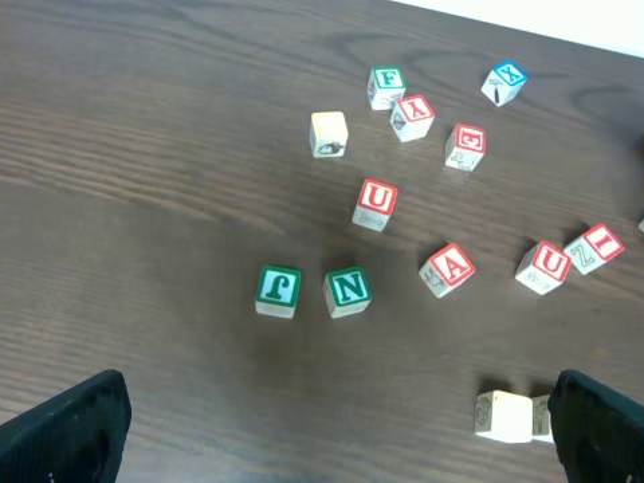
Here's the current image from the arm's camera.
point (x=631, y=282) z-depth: 40 centimetres
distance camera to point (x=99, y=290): 34 centimetres
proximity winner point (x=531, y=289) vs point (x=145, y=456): point (x=145, y=456)
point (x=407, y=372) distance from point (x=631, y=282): 24 centimetres
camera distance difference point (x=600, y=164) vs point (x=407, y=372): 12 centimetres
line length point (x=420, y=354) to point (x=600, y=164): 30 centimetres
